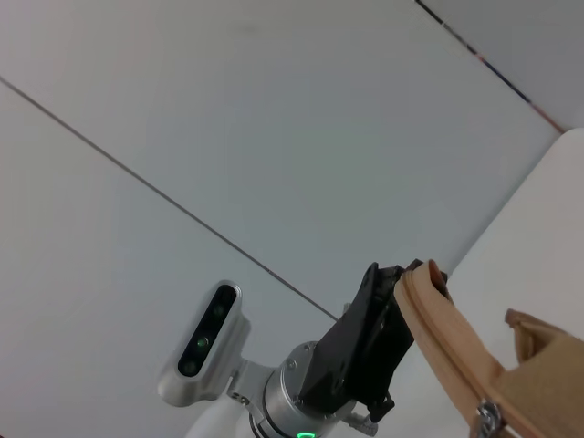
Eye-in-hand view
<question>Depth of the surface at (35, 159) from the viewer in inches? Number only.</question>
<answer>26.8</answer>
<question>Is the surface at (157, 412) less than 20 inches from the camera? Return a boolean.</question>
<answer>False</answer>
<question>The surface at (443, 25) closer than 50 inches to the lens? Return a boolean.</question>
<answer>True</answer>
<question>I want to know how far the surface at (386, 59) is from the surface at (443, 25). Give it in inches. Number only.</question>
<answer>3.5</answer>
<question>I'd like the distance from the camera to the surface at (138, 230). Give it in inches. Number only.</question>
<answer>28.0</answer>
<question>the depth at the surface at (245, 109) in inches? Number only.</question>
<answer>28.0</answer>
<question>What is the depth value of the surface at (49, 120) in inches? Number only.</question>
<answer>26.7</answer>
